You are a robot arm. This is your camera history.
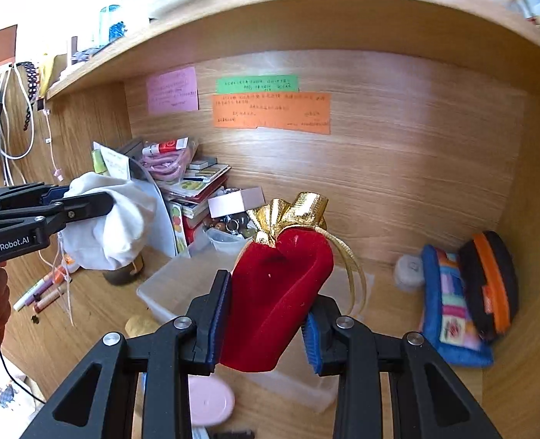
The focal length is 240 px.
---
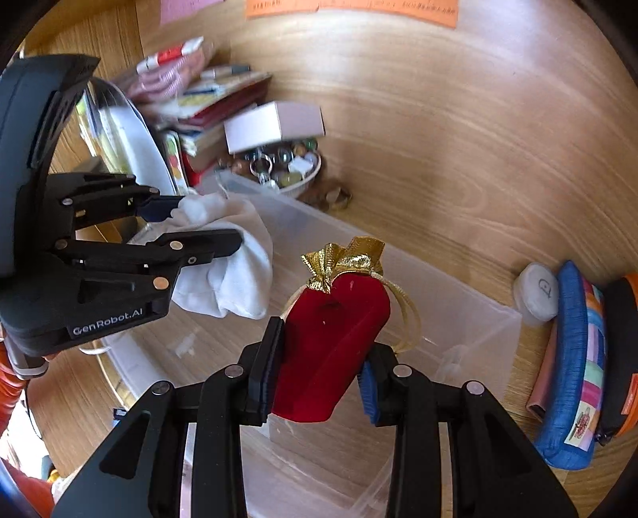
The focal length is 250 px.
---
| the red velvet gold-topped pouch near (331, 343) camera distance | 3.5 inches |
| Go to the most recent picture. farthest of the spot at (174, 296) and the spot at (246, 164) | the spot at (246, 164) |
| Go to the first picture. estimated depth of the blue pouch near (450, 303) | 8.8 inches |
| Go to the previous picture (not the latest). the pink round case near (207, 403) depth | 6.8 inches |
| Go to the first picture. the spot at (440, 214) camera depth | 12.1 inches |
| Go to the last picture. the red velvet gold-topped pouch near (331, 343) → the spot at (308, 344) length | 0.4 inches |
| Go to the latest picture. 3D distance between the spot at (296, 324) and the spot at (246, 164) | 7.0 inches |
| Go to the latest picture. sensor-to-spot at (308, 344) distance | 3.7 inches |
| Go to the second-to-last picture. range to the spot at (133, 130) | 19.1 inches |
